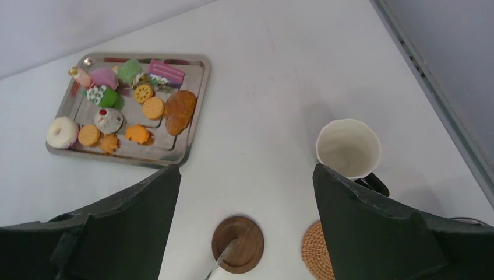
Query: To approach the cookie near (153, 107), should a gripper at the image's centre head left or right in the picture?
Result: left
Query: If I crop the image to keep only what lies right of the gripper, will the cookie still be in the crop?
Result: no
Query: Which direction in the camera image, left or right, would you advise sending the gripper so it ends up farther from the orange-brown pastry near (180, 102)?
Result: right
Query: Suppose a hand presses on the camera-view right side of the orange-brown pastry and shoves it sideways; will the orange-brown pastry go toward the gripper or away from the gripper?
Result: away from the gripper
Query: Cropping away the half of the image without the part of the tray near (167, 151), which half would be kept, right or left?
Result: left
